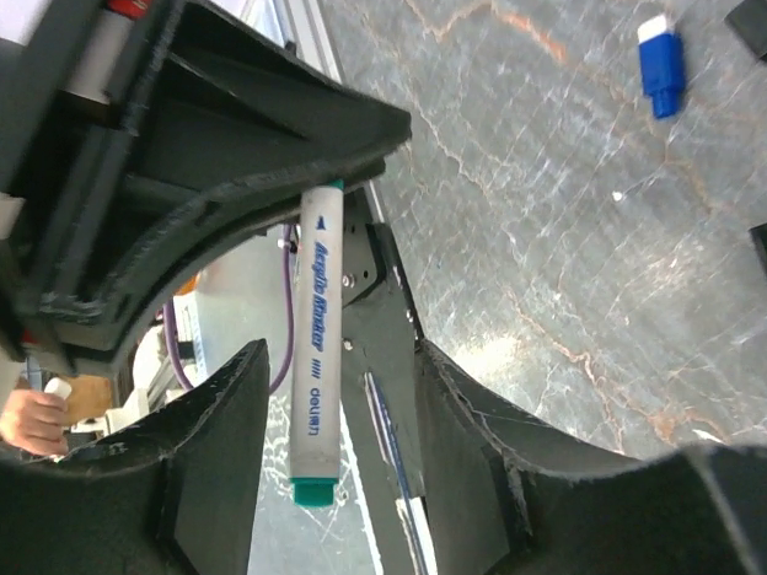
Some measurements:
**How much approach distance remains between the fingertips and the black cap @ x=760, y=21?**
Roughly 11.8 cm.

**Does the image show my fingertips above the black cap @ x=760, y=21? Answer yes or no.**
No.

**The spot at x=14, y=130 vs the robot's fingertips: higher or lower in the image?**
Higher.

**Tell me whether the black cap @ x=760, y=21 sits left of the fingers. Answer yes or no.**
no

